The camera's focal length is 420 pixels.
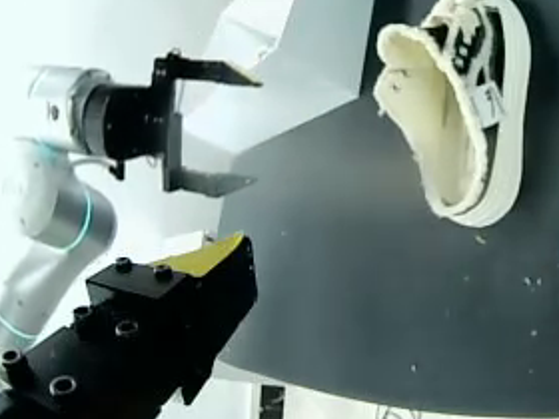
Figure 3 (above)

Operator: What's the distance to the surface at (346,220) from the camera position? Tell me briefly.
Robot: Roughly 50.7 cm.
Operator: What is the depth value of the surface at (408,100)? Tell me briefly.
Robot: 33.8 cm from the camera.
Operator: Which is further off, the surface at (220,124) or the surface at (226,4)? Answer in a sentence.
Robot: I'd go with the surface at (226,4).
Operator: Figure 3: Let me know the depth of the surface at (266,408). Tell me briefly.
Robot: Somewhere near 175.0 cm.
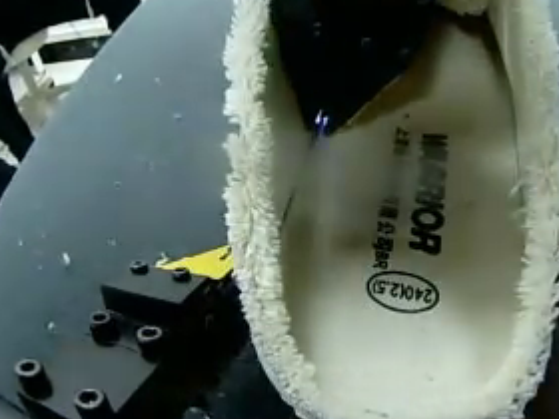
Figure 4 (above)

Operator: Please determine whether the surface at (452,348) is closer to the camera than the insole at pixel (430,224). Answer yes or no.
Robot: Yes.
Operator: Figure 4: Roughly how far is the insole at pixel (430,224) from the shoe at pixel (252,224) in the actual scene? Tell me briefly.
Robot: 4.8 cm
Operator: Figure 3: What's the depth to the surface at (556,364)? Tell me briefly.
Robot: Maybe 25.1 cm.
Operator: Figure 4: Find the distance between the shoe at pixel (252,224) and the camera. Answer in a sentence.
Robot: The depth is 9.2 cm.
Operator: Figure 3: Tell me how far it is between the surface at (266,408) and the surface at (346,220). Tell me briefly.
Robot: Close to 153.4 cm.
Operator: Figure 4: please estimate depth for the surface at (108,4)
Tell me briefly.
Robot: Roughly 115.5 cm from the viewpoint.
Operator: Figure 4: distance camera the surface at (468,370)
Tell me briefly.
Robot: Roughly 8.0 cm from the viewpoint.
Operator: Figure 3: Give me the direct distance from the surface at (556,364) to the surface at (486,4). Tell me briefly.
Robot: Estimated: 31.9 cm.
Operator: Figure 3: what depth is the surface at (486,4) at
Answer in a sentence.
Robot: It's roughly 31.5 cm from the lens.
